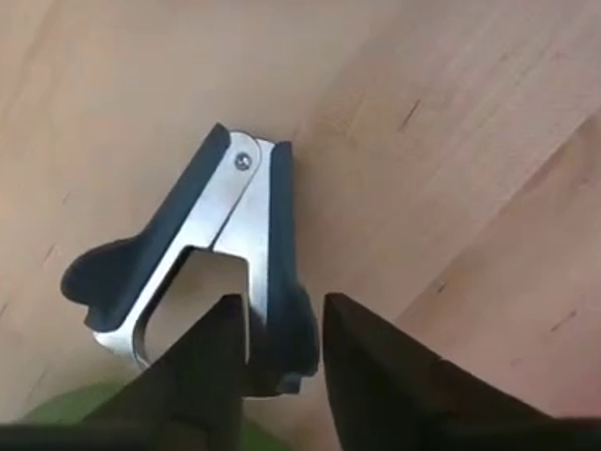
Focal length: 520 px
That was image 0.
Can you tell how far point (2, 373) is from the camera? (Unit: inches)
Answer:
In this image, the depth of point (2, 373) is roughly 5.3 inches.
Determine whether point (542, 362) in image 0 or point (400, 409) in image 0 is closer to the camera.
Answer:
Depth-wise, of point (542, 362) in image 0 and point (400, 409) in image 0, the nearer is point (400, 409) in image 0.
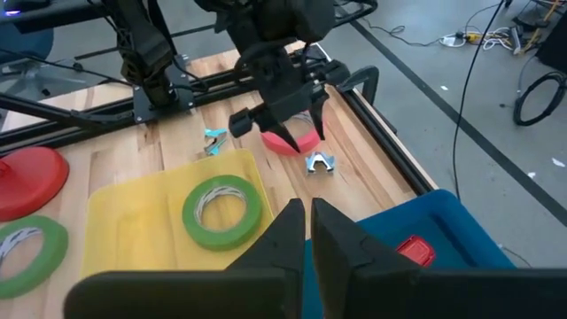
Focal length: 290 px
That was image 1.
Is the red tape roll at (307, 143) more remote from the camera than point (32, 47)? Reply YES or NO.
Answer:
NO
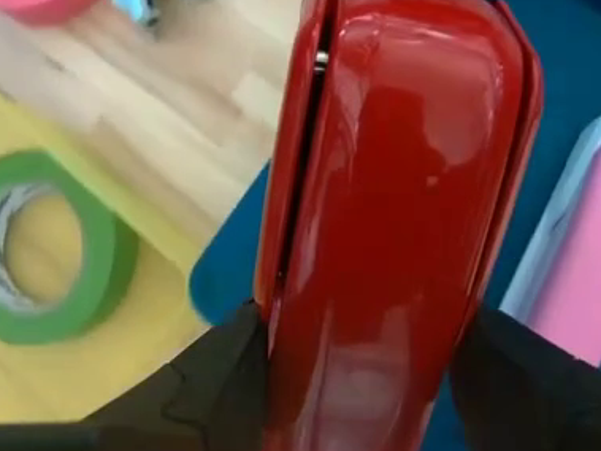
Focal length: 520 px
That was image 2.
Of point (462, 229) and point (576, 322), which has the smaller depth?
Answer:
For point (462, 229) versus point (576, 322), closer to the camera is point (462, 229).
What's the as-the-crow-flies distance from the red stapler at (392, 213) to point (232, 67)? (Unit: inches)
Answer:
The distance separating the red stapler at (392, 213) and point (232, 67) is roughly 10.5 inches.
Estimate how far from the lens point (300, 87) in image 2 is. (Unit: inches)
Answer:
Point (300, 87) in image 2 sits 3.0 inches from the camera.
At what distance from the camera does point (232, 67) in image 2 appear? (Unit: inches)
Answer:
Point (232, 67) in image 2 has a depth from the camera of 12.6 inches.
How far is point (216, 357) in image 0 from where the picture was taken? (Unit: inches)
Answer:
Point (216, 357) in image 0 sits 2.9 inches from the camera.
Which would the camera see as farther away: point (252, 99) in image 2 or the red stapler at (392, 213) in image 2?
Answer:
Between point (252, 99) in image 2 and the red stapler at (392, 213) in image 2, the object deeper in the scene is point (252, 99) in image 2.
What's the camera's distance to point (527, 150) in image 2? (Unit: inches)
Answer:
Relative to the camera, point (527, 150) in image 2 sits at a depth of 3.1 inches.
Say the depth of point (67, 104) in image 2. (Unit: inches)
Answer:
The estimated depth of point (67, 104) in image 2 from the camera is 13.6 inches.
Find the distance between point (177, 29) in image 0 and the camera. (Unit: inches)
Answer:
From the lens, point (177, 29) in image 0 is about 4.6 inches away.
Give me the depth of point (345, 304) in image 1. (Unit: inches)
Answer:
Relative to the camera, point (345, 304) in image 1 sits at a depth of 2.7 inches.
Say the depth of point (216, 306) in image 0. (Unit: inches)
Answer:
The camera sees point (216, 306) in image 0 at a depth of 3.7 inches.
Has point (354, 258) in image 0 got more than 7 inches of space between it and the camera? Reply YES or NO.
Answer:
NO
